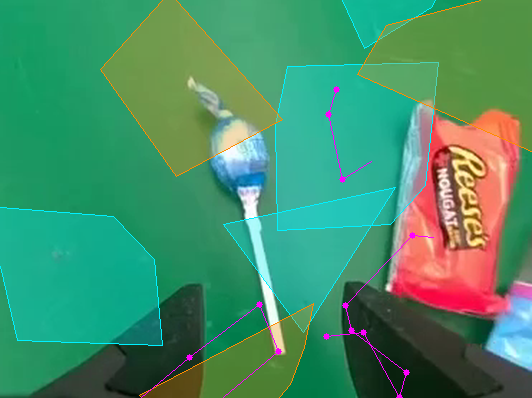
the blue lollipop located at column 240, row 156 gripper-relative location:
left by 7 mm / up by 27 mm / forward by 53 mm
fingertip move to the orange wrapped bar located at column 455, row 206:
right by 59 mm / up by 14 mm / forward by 41 mm
